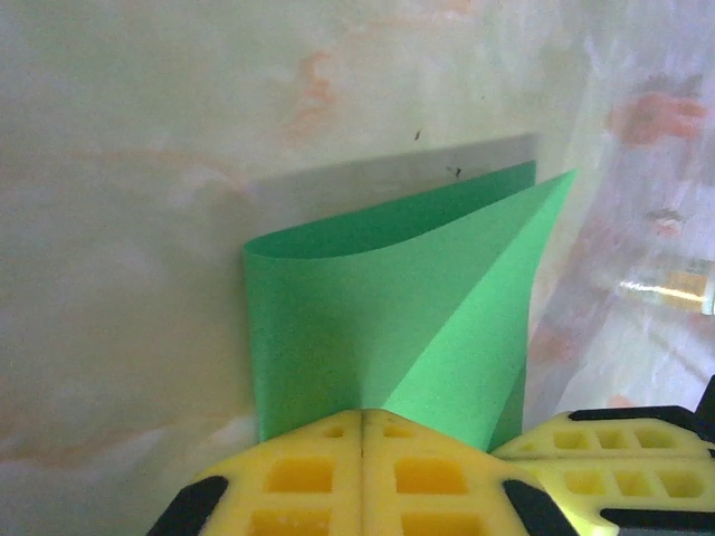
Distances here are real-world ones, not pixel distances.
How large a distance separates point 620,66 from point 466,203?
0.10 m

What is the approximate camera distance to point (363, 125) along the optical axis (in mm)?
81

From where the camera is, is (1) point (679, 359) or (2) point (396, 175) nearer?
(2) point (396, 175)

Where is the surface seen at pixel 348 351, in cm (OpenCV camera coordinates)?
(-0.2, 1.7, 8.8)

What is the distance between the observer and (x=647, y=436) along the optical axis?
137 millimetres

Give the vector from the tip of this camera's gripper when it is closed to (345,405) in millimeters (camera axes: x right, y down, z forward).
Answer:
(-4, -1, -4)

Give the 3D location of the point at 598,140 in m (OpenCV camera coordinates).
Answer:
(0.085, -0.045, 0.153)

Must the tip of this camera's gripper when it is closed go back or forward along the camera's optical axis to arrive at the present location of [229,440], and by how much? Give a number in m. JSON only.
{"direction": "back", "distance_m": 0.020}

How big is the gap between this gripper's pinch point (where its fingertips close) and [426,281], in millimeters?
31

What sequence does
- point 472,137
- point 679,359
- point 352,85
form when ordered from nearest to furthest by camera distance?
1. point 352,85
2. point 472,137
3. point 679,359

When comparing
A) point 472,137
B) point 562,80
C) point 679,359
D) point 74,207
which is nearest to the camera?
point 74,207

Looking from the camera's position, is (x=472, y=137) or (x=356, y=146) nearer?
(x=356, y=146)

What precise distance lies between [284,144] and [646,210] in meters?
0.20

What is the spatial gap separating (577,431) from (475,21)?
127mm

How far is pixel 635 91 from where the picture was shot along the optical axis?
0.547 feet

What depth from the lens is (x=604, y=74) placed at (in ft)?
0.48

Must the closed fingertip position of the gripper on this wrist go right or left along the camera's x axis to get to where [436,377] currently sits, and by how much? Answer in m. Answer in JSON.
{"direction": "right", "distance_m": 0.019}

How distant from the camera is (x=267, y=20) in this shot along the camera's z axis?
65 mm

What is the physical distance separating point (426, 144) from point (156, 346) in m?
0.07

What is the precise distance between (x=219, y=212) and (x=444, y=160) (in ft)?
0.18

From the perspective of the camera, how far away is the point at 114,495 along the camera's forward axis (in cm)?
6.4

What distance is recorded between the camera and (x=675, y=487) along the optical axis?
11.9 cm

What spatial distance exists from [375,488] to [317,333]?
1.16 inches

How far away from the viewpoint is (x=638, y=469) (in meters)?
0.12

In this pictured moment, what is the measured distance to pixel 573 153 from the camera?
14.2 cm

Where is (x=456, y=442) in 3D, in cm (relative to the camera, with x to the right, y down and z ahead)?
(1.7, 3.0, 7.5)

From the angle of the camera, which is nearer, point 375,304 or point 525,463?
point 375,304
